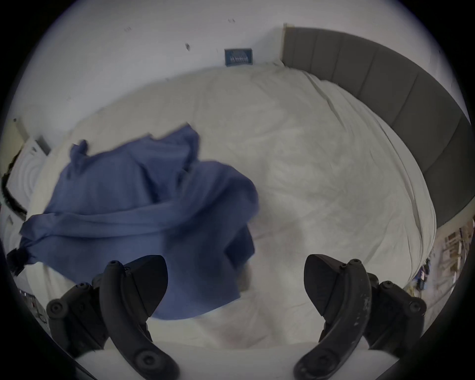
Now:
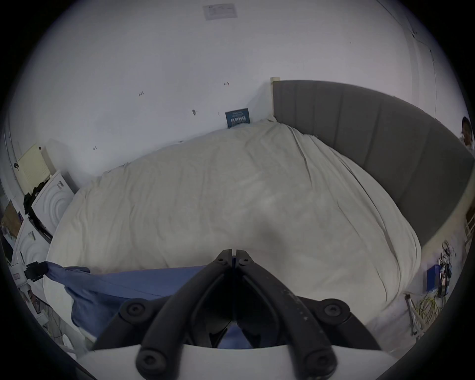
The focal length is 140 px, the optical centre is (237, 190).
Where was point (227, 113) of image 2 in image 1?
[227, 51]
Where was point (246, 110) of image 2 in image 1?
[250, 51]
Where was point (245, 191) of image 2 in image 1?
[259, 116]
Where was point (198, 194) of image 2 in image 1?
[188, 118]
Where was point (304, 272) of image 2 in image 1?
[354, 234]
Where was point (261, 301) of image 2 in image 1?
on the gripper
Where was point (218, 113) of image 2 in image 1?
[216, 50]
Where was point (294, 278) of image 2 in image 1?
[345, 244]
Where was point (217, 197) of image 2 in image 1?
[218, 120]
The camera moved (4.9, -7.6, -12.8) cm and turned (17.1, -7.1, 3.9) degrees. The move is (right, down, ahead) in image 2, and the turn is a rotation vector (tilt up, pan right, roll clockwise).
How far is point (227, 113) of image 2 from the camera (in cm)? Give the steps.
Match in image 1: (227, 51)
Lens distortion: too large to triangulate
Depth ≈ 94.8 cm
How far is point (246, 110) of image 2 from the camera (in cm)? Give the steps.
Match in image 1: (250, 51)
Lens distortion: too large to triangulate
Depth ≈ 95.8 cm
